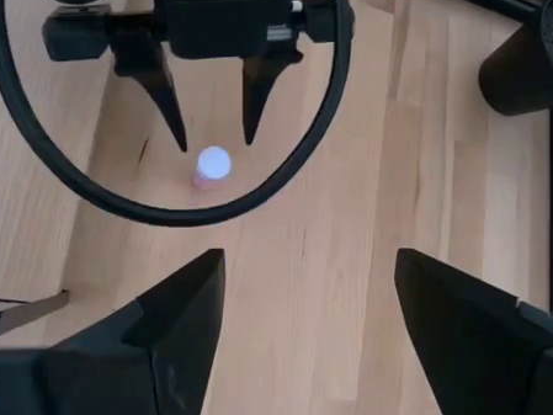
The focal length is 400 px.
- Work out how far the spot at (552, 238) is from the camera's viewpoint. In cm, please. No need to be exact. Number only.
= 50
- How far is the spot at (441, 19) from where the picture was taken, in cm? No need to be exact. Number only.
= 50
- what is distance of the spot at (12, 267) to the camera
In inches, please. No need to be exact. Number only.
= 11
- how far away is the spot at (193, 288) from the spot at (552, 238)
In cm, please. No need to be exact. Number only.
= 55
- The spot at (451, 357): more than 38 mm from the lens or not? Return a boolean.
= true
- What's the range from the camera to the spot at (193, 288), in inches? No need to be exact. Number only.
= 3
